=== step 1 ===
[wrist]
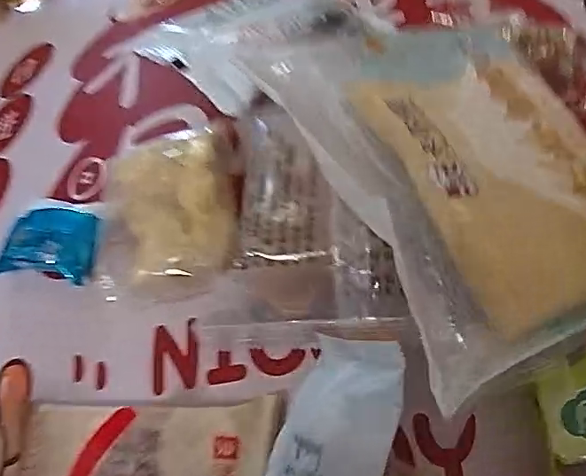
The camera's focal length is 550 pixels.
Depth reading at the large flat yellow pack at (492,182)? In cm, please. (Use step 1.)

Approx. 15.8 centimetres.

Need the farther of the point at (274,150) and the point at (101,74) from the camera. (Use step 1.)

The point at (101,74).

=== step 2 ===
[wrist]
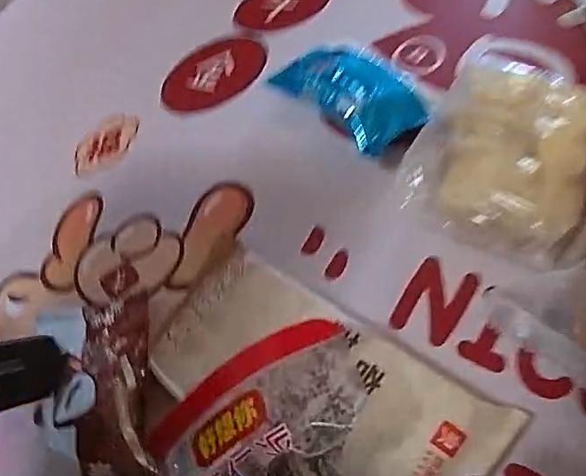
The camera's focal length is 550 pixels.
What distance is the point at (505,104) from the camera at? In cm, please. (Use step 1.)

Approx. 18.5 centimetres.

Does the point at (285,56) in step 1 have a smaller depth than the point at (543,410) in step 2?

No.

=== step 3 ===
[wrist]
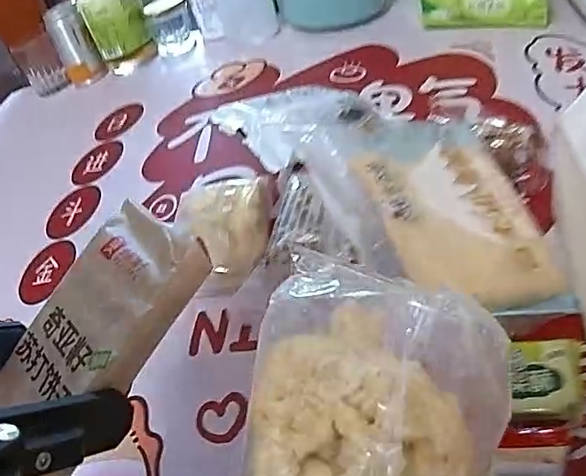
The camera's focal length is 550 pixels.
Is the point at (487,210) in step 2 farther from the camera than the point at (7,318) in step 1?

No.

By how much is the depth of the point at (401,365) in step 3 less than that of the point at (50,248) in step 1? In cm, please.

13.9 centimetres.

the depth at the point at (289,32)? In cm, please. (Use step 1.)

Approx. 24.9 centimetres.

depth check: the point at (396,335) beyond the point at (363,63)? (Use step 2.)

No.

